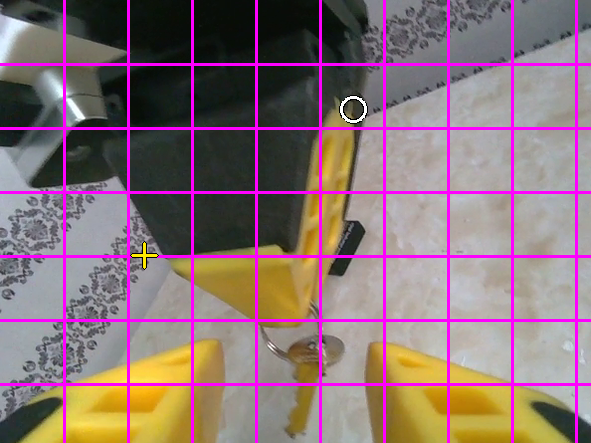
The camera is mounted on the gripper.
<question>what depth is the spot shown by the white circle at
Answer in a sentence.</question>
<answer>Seen from the camera, the spot shown by the white circle lies at a depth of 0.109 m.</answer>
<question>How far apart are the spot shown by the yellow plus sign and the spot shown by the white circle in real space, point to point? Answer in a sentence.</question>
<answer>The distance separating the spot shown by the yellow plus sign and the spot shown by the white circle is roughly 0.628 m.</answer>
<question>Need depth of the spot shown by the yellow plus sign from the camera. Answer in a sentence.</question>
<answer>Looking through the camera, the spot shown by the yellow plus sign is about 0.667 m away.</answer>
